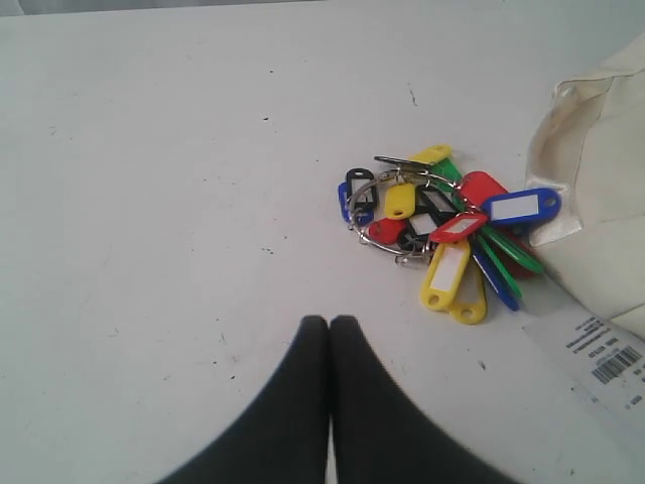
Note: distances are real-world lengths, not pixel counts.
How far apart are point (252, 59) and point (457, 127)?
232mm

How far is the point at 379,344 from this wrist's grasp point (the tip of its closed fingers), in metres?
0.152

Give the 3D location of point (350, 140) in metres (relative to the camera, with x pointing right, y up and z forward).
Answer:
(0.024, 0.064, 0.403)

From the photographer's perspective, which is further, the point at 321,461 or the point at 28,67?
the point at 28,67

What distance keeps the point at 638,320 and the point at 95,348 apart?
0.275m

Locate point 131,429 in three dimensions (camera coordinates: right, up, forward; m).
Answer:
(-0.089, -0.098, 0.235)

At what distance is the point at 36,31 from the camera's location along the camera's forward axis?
2.011ft

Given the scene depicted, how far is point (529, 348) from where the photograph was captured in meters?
0.260

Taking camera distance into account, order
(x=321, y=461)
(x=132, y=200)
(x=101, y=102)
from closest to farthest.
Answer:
(x=321, y=461) → (x=132, y=200) → (x=101, y=102)

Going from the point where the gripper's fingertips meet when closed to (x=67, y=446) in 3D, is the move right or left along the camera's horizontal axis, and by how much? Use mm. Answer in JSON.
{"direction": "left", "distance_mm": 118}

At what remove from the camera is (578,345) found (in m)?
0.260

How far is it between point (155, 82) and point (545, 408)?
439 millimetres

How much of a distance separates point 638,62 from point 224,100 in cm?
33.7

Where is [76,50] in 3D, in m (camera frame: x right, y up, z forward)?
(-0.275, 0.189, 0.562)

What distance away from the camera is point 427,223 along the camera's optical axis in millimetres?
311

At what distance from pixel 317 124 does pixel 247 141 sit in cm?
6.2

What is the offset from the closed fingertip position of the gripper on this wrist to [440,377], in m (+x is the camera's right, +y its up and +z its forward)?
(0.058, -0.047, 0.129)

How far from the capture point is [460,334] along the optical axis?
268 millimetres

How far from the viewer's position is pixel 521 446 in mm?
223

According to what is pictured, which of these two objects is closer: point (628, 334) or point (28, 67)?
point (628, 334)

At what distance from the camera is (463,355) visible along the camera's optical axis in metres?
0.258

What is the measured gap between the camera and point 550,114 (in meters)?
0.354

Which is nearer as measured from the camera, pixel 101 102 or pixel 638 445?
pixel 638 445

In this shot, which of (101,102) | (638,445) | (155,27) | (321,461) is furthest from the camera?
(155,27)

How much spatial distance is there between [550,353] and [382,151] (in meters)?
0.194

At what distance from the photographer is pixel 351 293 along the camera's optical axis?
0.290 metres

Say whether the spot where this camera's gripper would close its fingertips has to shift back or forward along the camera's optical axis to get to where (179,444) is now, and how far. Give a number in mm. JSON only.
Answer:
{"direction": "forward", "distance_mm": 109}
